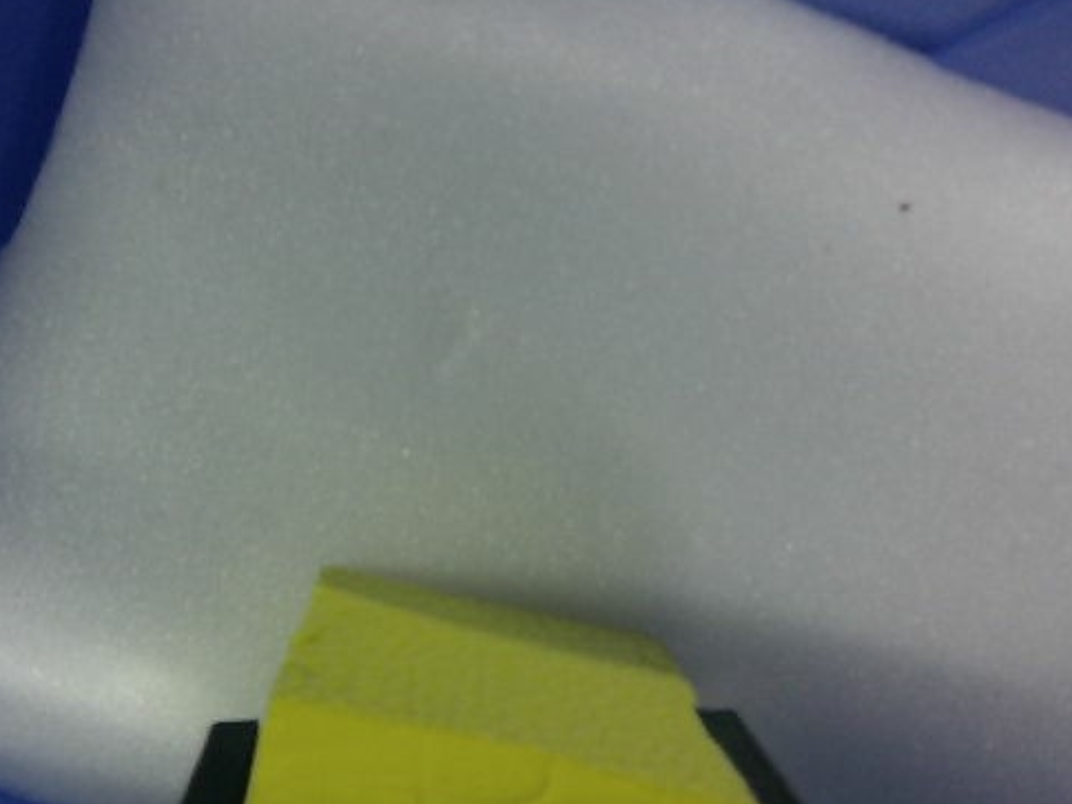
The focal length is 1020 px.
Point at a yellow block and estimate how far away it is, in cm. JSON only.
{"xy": [475, 765], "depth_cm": 11.6}
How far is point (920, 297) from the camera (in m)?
0.170
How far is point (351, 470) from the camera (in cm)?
17.8
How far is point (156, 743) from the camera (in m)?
0.183
